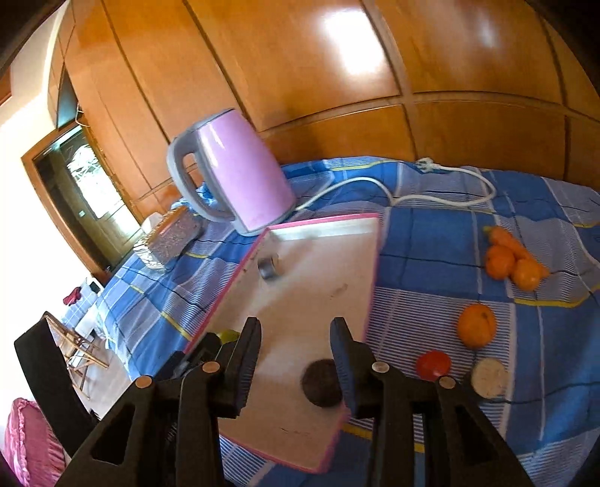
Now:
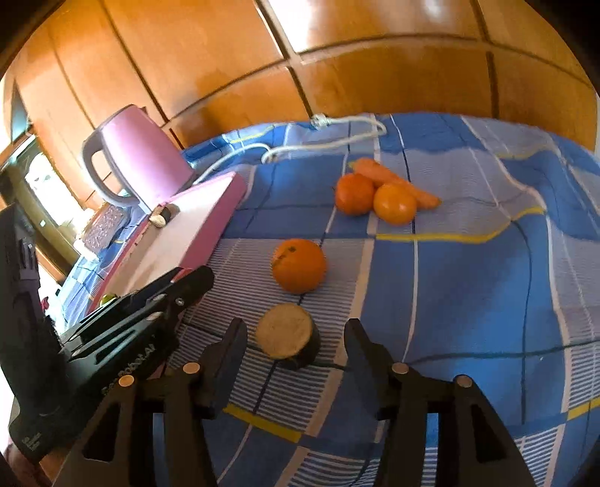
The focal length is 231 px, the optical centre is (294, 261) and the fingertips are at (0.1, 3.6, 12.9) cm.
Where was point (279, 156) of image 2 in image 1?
[404, 201]
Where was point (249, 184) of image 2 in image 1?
[384, 227]
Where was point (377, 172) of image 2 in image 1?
[513, 244]
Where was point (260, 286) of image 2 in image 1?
[443, 342]
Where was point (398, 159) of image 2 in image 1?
[511, 224]
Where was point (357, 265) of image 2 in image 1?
[507, 324]
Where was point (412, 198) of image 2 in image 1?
[538, 271]
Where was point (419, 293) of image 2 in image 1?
[545, 346]
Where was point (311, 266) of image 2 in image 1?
[492, 328]
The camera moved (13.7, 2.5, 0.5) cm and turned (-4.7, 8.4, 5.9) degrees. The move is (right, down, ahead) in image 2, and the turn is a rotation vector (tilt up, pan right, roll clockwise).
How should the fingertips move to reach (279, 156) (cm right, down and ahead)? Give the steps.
Match in image 1: (404, 201)
Lens distortion: too large to triangulate
Estimated depth: about 31.3 cm
Right of the camera: about -2.3 cm
Down from the camera: about -15.3 cm
From the fingertips = (right, down, depth) - fingertips = (-2.3, -15.3, 31.3) - (0.1, 3.6, 12.9) = (-2.4, -18.9, 18.4) cm
Would the fingertips close on that exact spot? no
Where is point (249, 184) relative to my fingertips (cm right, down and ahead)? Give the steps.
Match in image 1: (384, 227)
Lens distortion: too large to triangulate
Estimated depth: about 30.9 cm
Right of the camera: about -6.5 cm
Down from the camera: about -10.9 cm
From the fingertips = (right, down, depth) - fingertips = (-6.5, -10.9, 30.9) - (0.1, 3.6, 12.9) = (-6.6, -14.5, 18.0) cm
Would the fingertips close on that exact spot? no
